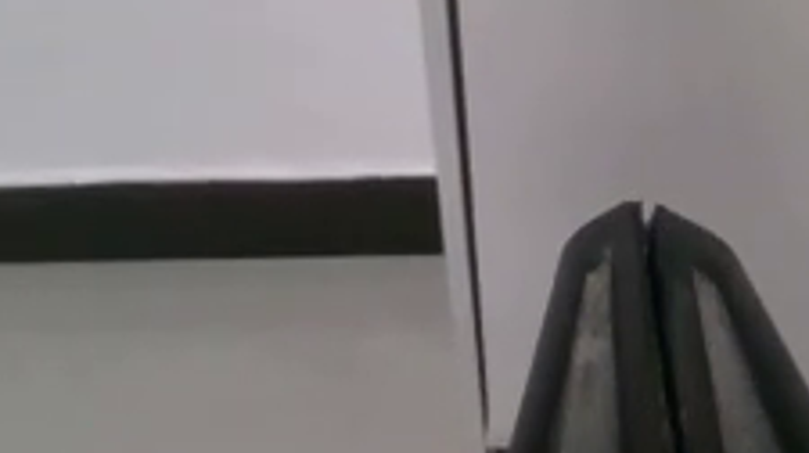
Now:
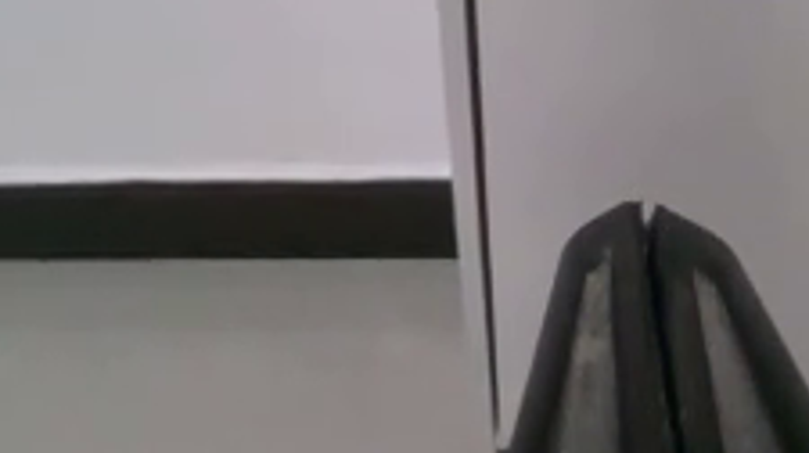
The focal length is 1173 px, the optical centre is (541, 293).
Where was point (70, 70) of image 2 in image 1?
[50, 71]
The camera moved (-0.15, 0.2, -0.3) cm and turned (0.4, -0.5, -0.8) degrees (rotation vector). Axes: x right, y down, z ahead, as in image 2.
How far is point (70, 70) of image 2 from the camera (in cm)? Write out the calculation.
Same point in image 1: (50, 71)
Lens distortion: small
With the camera's turn undone = (50, 71) rotated by (-0.4, 0.5, 0.8) degrees = (66, 74)
Parallax in x = 66 - 70 = -4 px, too small to triangulate
Estimated depth ≈ 60.3 cm
